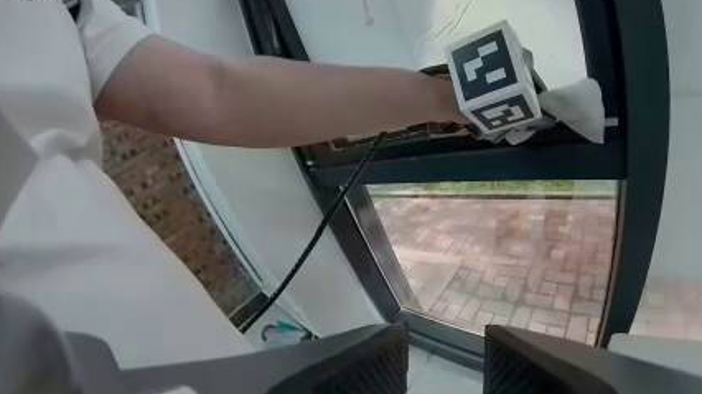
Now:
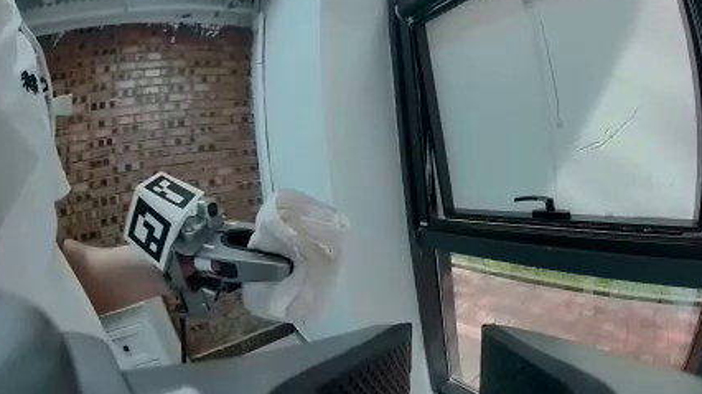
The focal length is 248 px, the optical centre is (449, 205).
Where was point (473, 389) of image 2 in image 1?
[428, 317]
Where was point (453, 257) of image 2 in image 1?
[369, 190]
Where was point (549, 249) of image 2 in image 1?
[414, 159]
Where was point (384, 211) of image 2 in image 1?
[268, 161]
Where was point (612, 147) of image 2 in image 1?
[467, 24]
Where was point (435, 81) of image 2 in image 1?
[290, 11]
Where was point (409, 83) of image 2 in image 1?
[259, 22]
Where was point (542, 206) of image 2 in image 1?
hidden
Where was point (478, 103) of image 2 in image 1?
[329, 19]
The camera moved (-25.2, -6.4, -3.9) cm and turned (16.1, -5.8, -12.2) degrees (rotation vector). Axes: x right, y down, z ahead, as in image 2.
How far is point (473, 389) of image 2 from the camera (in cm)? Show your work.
Same point in image 1: (428, 317)
Lens distortion: too large to triangulate
Depth ~ 93.3 cm
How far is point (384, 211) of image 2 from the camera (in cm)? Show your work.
Same point in image 1: (268, 161)
Lens distortion: too large to triangulate
Depth ~ 76.5 cm
